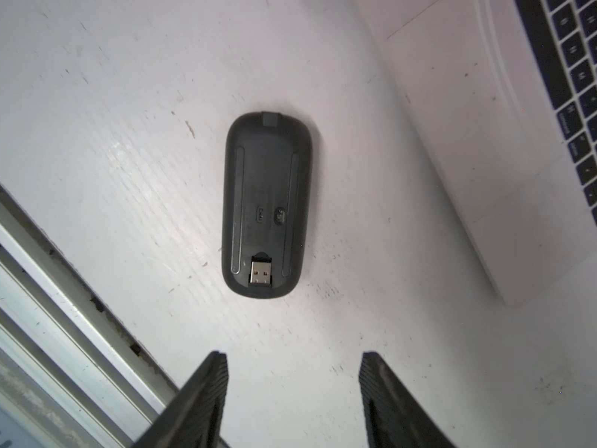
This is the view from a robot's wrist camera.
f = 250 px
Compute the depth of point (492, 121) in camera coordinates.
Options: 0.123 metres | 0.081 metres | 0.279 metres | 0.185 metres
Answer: 0.185 metres
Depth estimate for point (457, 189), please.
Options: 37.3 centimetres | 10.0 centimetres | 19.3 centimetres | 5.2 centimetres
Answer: 19.3 centimetres
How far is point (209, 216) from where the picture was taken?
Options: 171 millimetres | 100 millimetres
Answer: 171 millimetres
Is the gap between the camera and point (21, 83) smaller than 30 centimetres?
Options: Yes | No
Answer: Yes
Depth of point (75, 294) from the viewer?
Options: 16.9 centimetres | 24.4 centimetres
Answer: 16.9 centimetres
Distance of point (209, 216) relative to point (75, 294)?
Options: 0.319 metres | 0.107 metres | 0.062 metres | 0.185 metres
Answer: 0.107 metres
